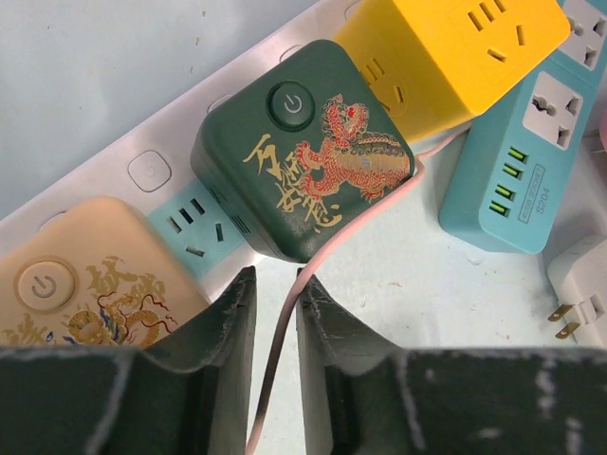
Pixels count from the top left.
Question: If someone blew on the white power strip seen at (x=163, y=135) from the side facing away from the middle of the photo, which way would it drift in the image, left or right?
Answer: right

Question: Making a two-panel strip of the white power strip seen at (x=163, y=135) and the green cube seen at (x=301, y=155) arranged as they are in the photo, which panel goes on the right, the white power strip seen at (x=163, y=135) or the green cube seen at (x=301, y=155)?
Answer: the green cube

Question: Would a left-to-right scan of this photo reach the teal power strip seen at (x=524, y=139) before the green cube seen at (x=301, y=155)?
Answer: no

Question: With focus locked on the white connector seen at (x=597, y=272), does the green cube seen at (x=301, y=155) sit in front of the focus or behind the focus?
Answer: in front of the focus

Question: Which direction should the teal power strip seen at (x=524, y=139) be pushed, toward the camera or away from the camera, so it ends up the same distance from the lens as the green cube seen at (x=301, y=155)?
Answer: toward the camera

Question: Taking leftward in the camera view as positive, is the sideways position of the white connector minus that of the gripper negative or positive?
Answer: negative

